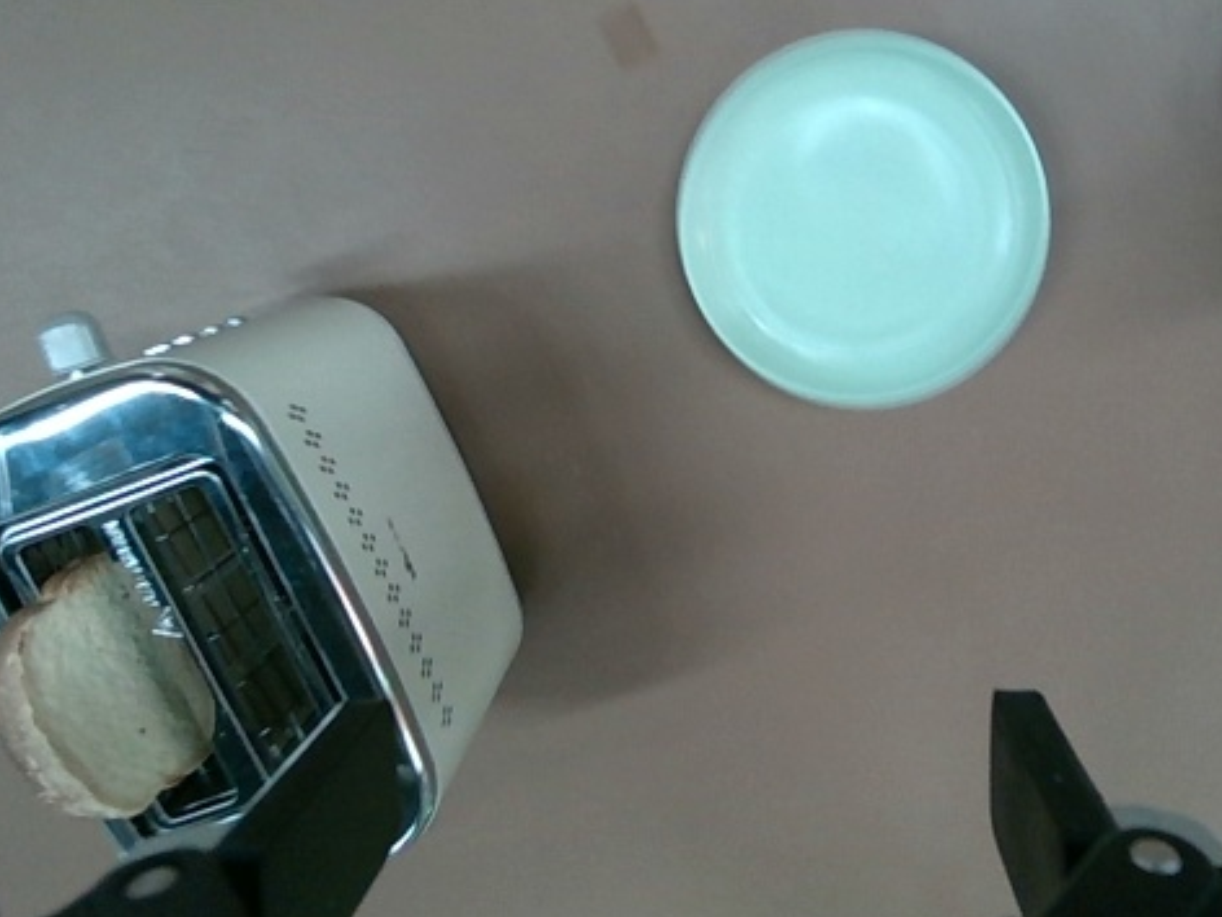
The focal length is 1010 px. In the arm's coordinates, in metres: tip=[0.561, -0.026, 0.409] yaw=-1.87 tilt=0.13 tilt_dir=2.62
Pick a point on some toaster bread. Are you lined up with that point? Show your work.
Toaster bread: at (102, 703)
Going straight down, the gripper lands at: (766, 292)
Gap right in the image ≈ -0.270 m
Gap up in the image ≈ -0.132 m
Image right, in the arm's axes = (cos(yaw), sin(yaw)) = (cos(-1.87), sin(-1.87)) = (-0.295, -0.956)
Image up, in the arm's axes = (-sin(yaw), cos(yaw)) = (0.956, -0.295)
Move = gap right × image right + gap up × image up = -0.270 × (-0.295, -0.956) + (-0.132) × (0.956, -0.295) = (-0.047, 0.297) m
Target = tip + move = (0.561, -0.026) + (-0.047, 0.297) = (0.514, 0.271) m
Distance to move = √((-0.047)² + 0.297²) = 0.301 m
Lined up (within 0.02 m)? 0.301 ≥ 0.02, so no
